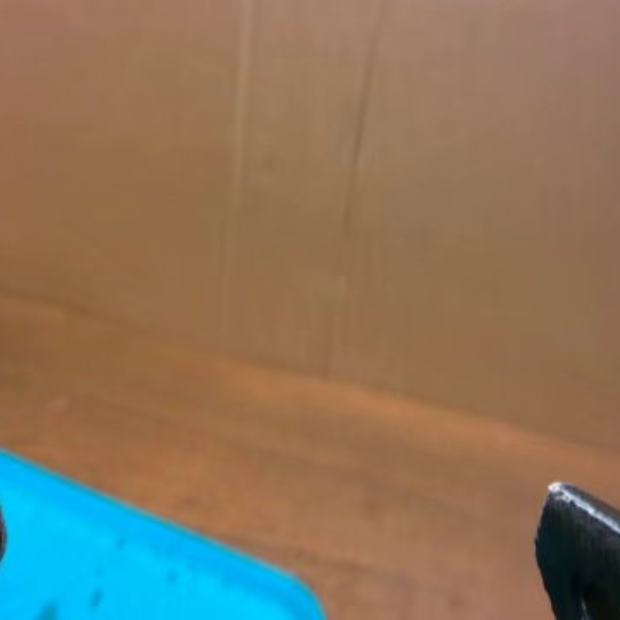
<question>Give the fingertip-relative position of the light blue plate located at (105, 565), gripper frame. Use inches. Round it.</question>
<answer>Left: 5 in, down: 11 in and forward: 9 in</answer>
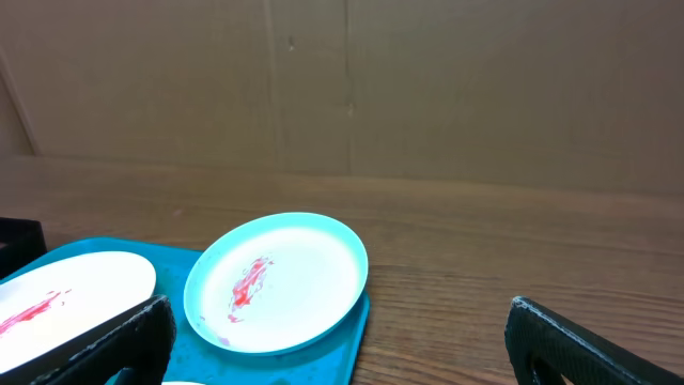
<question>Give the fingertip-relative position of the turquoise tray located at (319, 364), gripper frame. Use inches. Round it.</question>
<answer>Left: 1 in, down: 7 in and forward: 5 in</answer>
